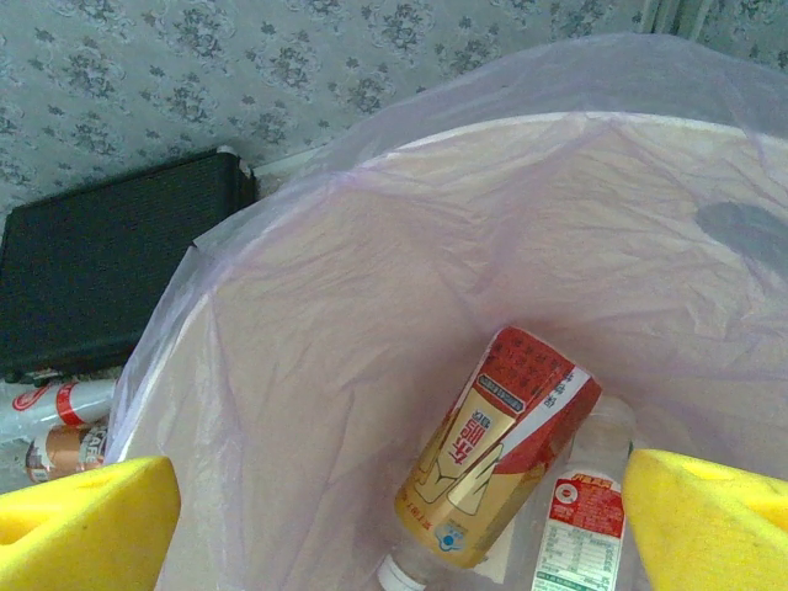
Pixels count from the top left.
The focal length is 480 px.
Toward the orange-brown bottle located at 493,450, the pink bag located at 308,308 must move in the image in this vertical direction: down.
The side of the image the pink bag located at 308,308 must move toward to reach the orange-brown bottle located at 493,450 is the right.
